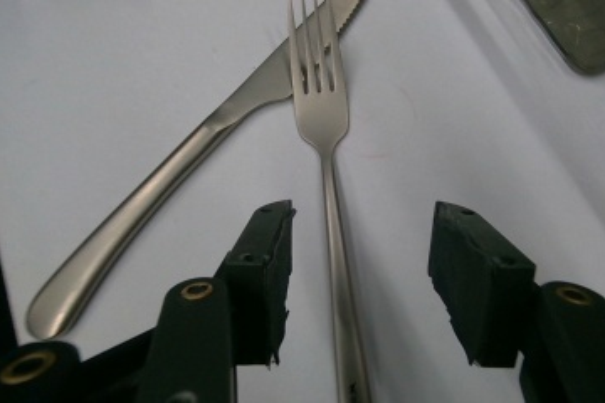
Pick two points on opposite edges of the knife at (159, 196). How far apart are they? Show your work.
Real span: about 15.1 cm
Edges: (31, 333), (288, 61)
Span in pixels = sqrt((288 - 31)^2 + (333 - 61)^2) = 374 px
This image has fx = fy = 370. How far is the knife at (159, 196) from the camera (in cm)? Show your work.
Depth = focal length * real span / span in pixels = 370 * 15.1 / 374 = 14.9 cm
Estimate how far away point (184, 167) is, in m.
0.153
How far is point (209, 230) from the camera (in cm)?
14.9
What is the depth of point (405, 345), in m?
0.134
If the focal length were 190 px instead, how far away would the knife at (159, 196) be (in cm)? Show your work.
Depth = focal length * real span / span in pixels = 190 * 15.1 / 374 = 7.7 cm
